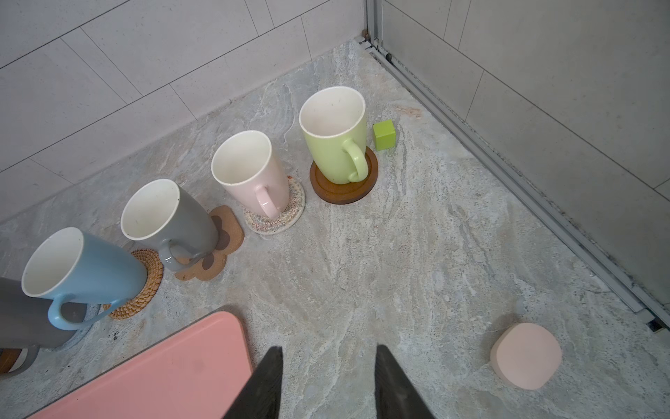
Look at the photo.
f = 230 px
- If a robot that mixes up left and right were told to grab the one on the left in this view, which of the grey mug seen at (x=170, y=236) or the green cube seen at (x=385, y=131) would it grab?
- The green cube.
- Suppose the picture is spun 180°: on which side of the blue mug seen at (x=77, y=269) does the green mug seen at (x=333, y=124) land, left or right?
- Left.
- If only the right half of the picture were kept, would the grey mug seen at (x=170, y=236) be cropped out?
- Yes.
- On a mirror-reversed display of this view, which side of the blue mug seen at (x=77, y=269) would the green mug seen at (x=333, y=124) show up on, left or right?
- Left.
